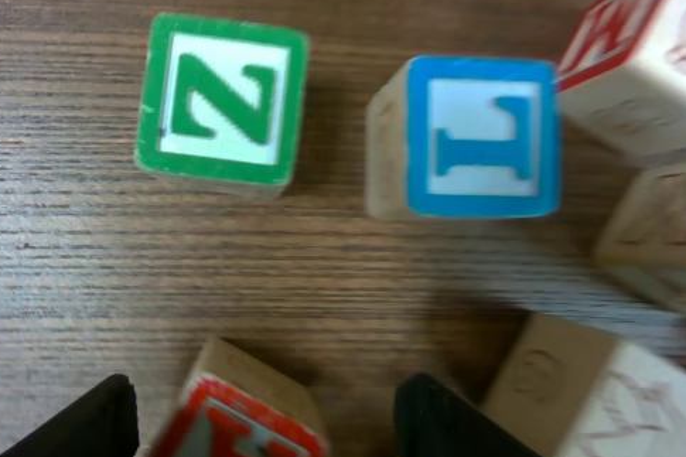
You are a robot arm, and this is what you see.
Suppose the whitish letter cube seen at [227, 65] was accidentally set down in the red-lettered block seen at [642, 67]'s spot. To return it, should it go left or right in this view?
left
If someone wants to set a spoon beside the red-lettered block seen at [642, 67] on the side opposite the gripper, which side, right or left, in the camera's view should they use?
right
